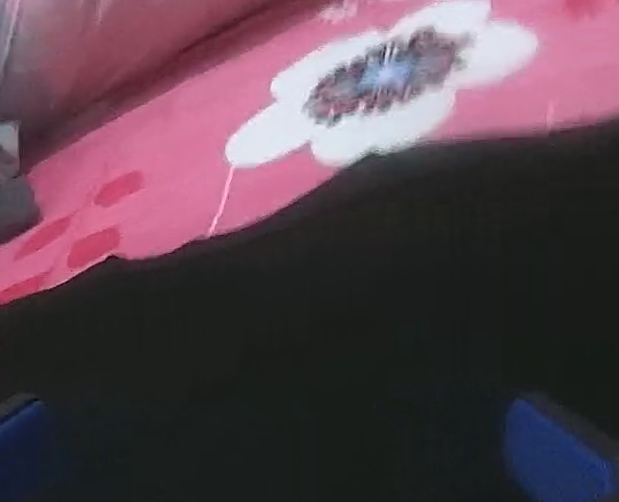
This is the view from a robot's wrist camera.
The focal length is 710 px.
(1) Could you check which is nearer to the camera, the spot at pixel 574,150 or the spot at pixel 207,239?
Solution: spot at pixel 574,150
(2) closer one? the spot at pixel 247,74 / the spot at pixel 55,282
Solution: spot at pixel 55,282
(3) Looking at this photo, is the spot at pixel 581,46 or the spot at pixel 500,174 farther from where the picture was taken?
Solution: spot at pixel 581,46
